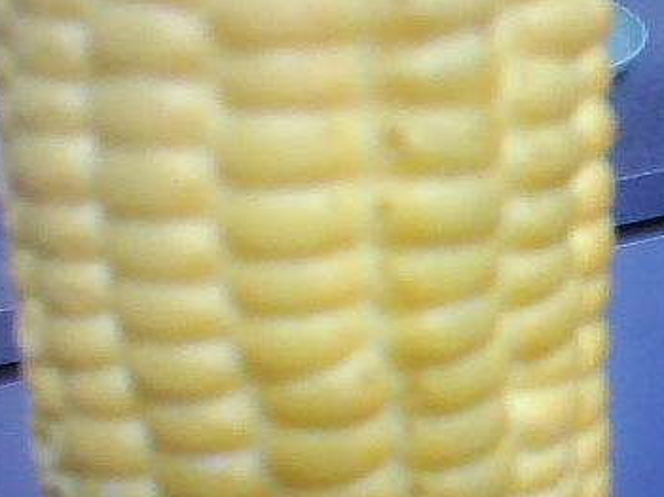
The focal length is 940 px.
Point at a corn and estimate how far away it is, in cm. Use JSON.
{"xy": [304, 181], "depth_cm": 6.5}
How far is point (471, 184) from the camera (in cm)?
6.7
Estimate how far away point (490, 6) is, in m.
0.065
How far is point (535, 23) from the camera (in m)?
0.068
